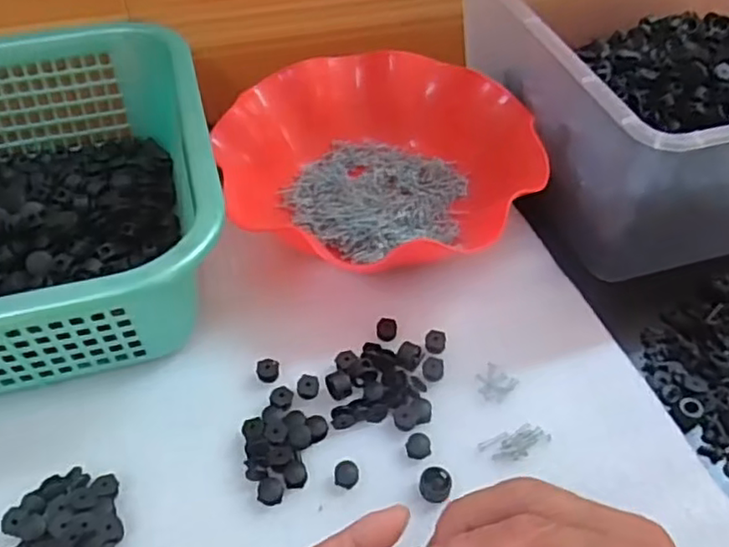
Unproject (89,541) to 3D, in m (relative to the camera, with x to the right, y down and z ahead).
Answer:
(-0.135, 0.132, 0.322)

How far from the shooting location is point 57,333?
1.173ft

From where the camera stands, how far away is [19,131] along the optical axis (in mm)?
537

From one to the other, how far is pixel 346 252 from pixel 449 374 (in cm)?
12.0

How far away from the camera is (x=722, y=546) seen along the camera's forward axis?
1.094 feet

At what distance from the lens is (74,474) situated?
0.353m

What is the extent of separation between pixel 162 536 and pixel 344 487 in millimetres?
97

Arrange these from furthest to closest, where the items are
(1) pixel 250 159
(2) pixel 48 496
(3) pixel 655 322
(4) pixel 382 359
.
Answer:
(1) pixel 250 159, (3) pixel 655 322, (4) pixel 382 359, (2) pixel 48 496

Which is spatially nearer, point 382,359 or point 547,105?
point 382,359

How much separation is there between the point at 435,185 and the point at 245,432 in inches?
9.69

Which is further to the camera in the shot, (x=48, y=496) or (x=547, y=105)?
(x=547, y=105)

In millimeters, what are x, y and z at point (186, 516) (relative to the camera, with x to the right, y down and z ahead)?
(-94, 128, 347)

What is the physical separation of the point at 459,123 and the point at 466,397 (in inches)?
9.30

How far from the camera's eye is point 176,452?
0.370m

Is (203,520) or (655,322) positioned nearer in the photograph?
(203,520)

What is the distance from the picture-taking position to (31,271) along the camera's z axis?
1.396ft

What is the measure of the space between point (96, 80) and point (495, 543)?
1.537 ft

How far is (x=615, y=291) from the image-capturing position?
0.467 m

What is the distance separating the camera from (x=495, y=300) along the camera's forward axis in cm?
44.5

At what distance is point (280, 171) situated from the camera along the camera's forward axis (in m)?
0.515

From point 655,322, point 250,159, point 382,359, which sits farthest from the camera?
point 250,159

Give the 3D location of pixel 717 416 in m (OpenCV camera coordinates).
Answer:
(0.210, 0.085, 0.397)

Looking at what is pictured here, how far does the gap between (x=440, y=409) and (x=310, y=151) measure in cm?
24.2
